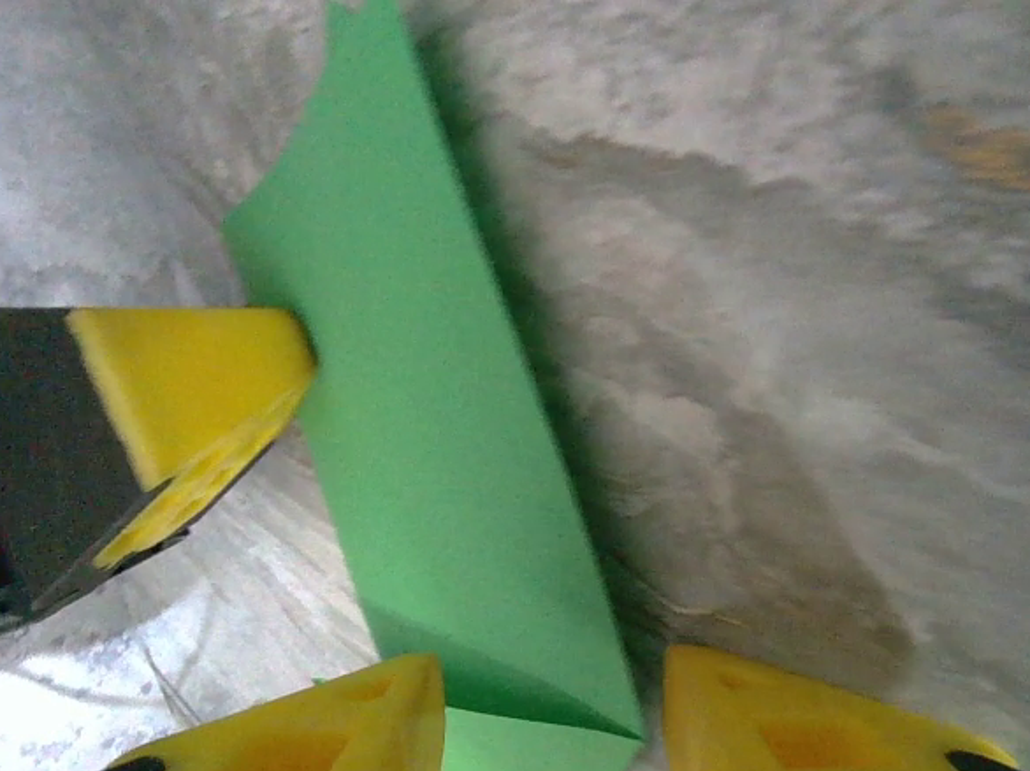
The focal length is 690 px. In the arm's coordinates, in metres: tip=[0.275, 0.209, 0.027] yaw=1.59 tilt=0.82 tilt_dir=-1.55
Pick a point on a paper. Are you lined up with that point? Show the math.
Paper: at (440, 441)
Spot straight below the gripper: (604, 643)
Gap right in the picture ≈ -0.036 m
Gap up in the picture ≈ 0.021 m
Picture right, in the arm's axes = (cos(yaw), sin(yaw)) = (cos(1.59), sin(1.59)) = (-0.019, 1.000)
Picture up, in the arm's axes = (-sin(yaw), cos(yaw)) = (-1.000, -0.019)
Move = gap right × picture right + gap up × picture up = -0.036 × (-0.019, 1.000) + 0.021 × (-1.000, -0.019) = (-0.020, -0.036) m
New position = tip + move = (0.275, 0.209) + (-0.020, -0.036) = (0.255, 0.173) m
Distance to move = √((-0.020)² + (-0.036)²) = 0.041 m
Lined up (within 0.02 m)? 0.041 ≥ 0.02, so no
